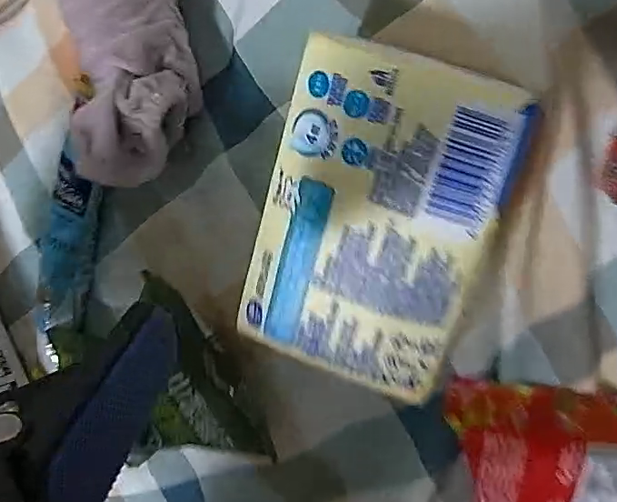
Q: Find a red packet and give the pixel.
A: (537, 497)
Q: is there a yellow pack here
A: Yes.
